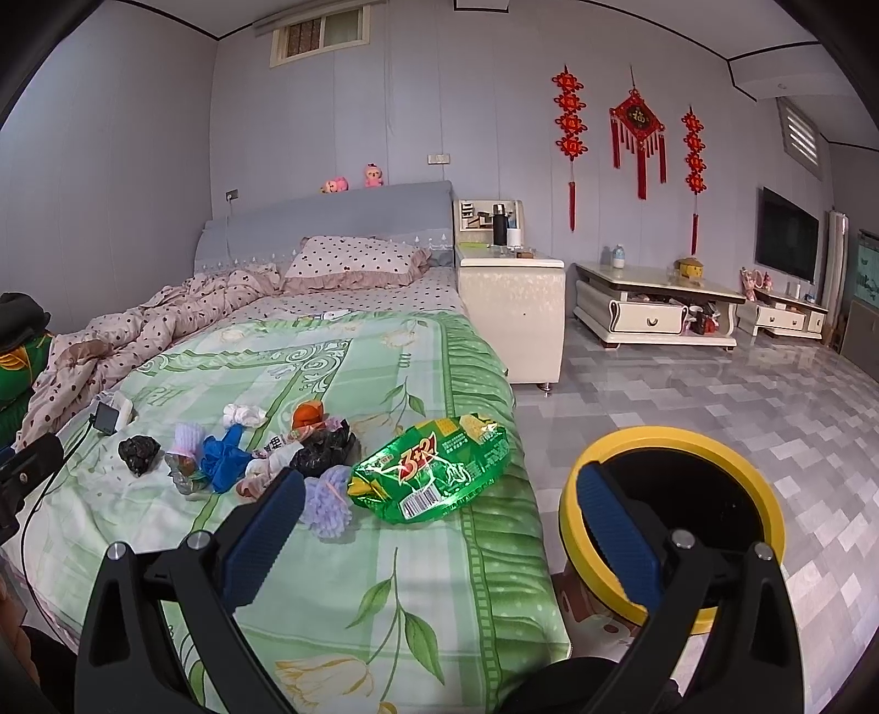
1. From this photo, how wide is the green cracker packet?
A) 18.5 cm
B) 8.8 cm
B)
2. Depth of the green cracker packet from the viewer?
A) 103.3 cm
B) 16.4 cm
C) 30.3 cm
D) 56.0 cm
C)
